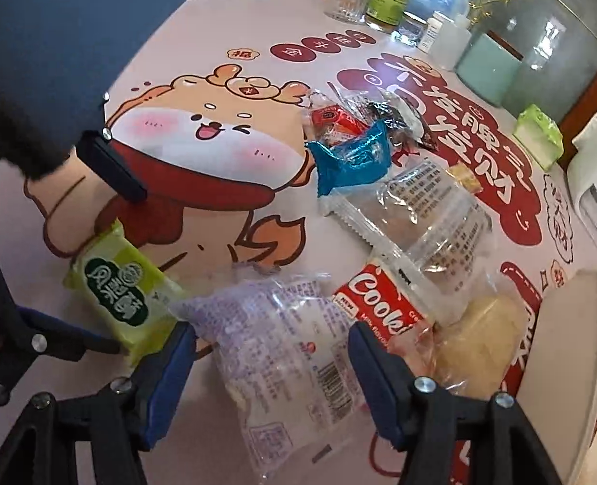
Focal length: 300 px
[request] Distance between the yellow pastry @ (477,342) and the spot at (471,376) please
[reply] About 21 mm
[request] How far back from the lens is the mint canister?
[reply] About 398 mm
[request] i need the depth for the blue foil pack
[reply] About 179 mm
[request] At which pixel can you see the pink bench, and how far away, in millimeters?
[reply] This photo doesn't show any pink bench.
